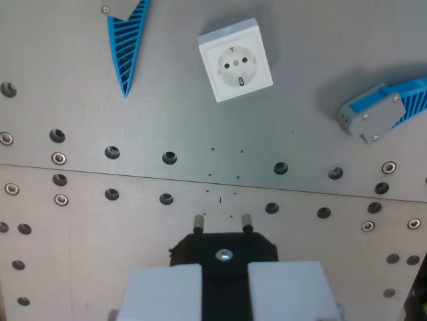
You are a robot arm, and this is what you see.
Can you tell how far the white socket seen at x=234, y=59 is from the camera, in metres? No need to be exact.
Approx. 0.41 metres
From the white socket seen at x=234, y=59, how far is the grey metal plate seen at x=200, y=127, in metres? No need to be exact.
Approx. 0.10 metres
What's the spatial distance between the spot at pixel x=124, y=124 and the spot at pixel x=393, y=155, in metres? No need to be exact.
Approx. 0.33 metres
